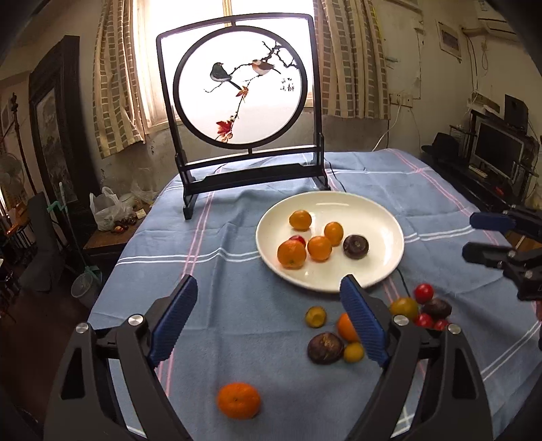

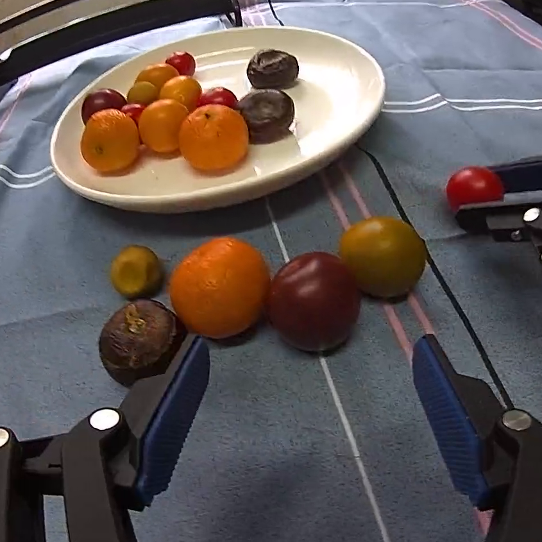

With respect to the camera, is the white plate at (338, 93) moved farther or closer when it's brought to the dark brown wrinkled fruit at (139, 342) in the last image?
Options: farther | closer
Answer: closer
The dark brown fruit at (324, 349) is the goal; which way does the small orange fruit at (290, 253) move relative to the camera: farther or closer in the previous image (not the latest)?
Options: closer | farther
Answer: closer
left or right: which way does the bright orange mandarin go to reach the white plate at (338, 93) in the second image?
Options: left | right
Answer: right
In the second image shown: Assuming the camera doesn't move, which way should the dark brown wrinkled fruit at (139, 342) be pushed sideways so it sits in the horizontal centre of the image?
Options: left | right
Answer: right
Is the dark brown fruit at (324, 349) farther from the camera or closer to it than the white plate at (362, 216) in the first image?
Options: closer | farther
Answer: closer
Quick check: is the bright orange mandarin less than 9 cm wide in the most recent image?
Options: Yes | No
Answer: Yes
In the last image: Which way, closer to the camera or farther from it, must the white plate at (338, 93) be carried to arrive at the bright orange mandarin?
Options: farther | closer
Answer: closer
